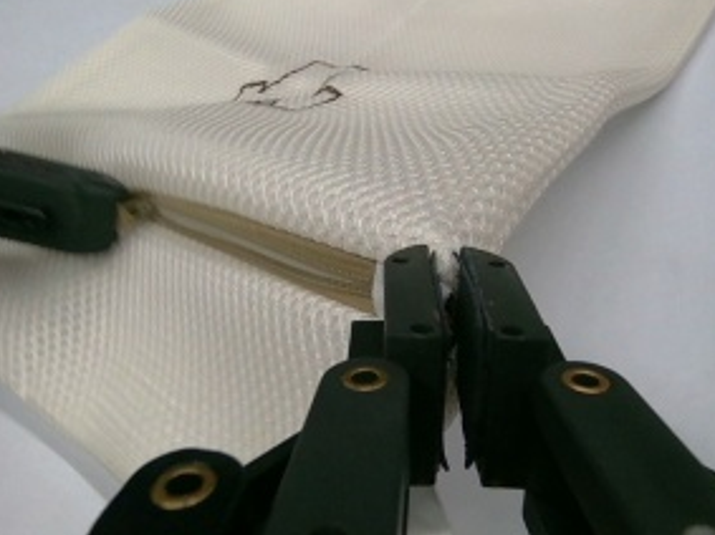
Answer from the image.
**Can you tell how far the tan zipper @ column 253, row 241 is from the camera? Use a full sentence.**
From where the picture was taken, the tan zipper @ column 253, row 241 is about 6.7 inches away.

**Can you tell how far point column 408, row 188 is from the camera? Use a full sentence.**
From where the picture was taken, point column 408, row 188 is about 5.5 inches away.

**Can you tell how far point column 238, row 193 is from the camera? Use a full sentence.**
From where the picture was taken, point column 238, row 193 is about 6.6 inches away.

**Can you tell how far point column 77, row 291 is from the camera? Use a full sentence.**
From where the picture was taken, point column 77, row 291 is about 7.9 inches away.

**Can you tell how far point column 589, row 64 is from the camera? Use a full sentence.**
From where the picture was taken, point column 589, row 64 is about 10.2 inches away.

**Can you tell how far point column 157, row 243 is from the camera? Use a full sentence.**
From where the picture was taken, point column 157, row 243 is about 7.6 inches away.

